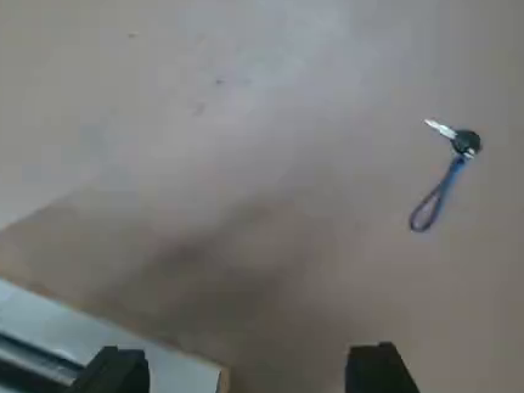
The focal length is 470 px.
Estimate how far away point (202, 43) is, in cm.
49.4
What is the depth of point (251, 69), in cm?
50.1
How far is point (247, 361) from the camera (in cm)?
57.4
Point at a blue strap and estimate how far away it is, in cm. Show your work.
Position in the image: (429, 208)
Edges: (413, 231), (466, 159)
Size in pixels = sqrt((466 - 413)^2 + (231 - 159)^2) = 89 px
True size: about 10.0 cm
Depth = focal length * true size / size in pixels = 470 * 10.0 / 89 = 52.8 cm
